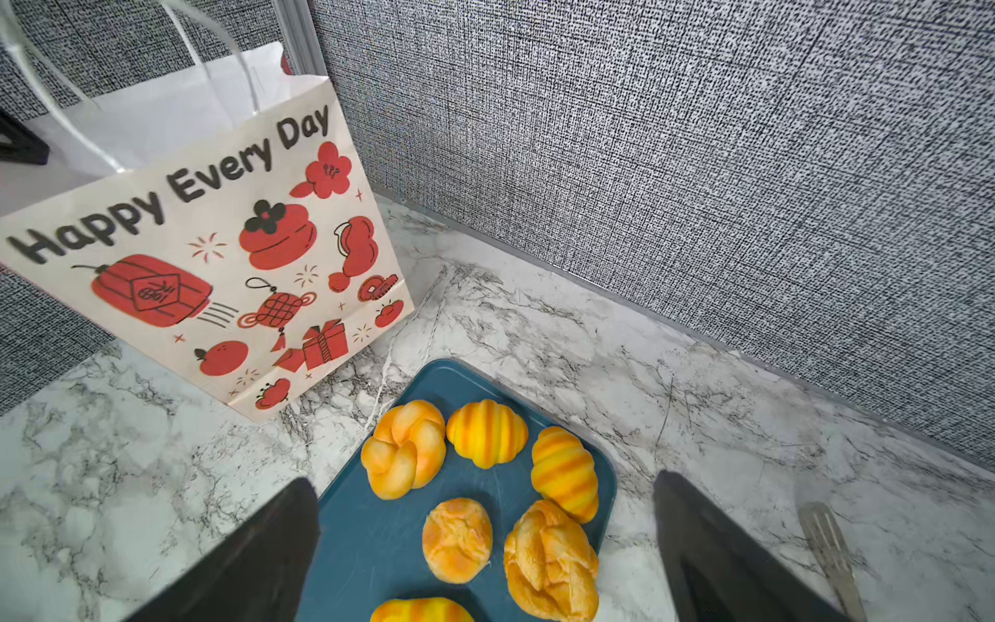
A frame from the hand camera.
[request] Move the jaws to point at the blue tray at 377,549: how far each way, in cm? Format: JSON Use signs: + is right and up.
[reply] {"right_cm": -11.2, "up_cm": -28.1}
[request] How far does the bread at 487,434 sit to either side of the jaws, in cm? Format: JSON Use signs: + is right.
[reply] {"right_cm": 0.1}
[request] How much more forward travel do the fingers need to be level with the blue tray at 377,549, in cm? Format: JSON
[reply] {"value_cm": 14.9}
